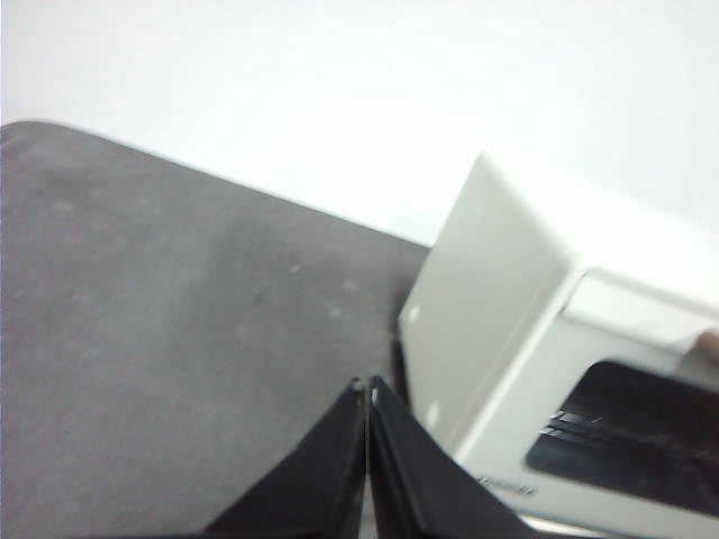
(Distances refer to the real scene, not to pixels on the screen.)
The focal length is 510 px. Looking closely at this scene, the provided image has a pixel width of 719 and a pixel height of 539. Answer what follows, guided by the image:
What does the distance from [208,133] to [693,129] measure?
2.100 feet

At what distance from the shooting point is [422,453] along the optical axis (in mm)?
84

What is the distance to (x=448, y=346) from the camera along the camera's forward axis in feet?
1.178

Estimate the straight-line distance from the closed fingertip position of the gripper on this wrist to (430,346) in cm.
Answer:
27.4

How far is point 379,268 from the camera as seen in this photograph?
64.7 centimetres

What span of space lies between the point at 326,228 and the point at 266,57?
0.743ft

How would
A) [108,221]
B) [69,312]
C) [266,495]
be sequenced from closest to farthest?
[266,495] < [69,312] < [108,221]

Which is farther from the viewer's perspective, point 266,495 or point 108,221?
point 108,221

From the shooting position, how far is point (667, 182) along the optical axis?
710mm

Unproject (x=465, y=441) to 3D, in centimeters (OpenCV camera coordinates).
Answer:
(5.7, 10.1, 30.0)

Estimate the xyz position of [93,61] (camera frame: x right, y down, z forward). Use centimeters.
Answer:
(-33.7, -25.7, 63.1)

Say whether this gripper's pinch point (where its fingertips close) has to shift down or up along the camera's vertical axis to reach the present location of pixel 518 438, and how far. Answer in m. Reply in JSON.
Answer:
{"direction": "down", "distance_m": 0.069}

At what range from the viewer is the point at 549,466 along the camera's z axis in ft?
1.040

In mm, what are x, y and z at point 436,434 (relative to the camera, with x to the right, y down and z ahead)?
(45, 108, 334)

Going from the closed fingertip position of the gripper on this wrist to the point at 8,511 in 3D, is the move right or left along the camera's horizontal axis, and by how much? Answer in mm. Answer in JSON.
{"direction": "left", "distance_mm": 175}

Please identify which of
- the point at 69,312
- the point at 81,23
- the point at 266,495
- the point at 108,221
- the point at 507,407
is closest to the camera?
the point at 266,495

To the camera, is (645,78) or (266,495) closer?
(266,495)

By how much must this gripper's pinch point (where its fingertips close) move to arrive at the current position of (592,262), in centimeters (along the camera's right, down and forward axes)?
(10.7, -3.3, 12.3)

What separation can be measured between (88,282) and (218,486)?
217 millimetres

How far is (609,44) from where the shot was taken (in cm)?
62.3

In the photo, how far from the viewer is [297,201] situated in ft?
2.403

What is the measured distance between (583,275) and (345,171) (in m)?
0.499

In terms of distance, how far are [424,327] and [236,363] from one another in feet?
0.500

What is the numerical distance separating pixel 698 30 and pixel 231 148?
60.0cm

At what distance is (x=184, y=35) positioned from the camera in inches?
24.40

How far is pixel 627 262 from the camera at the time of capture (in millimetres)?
252
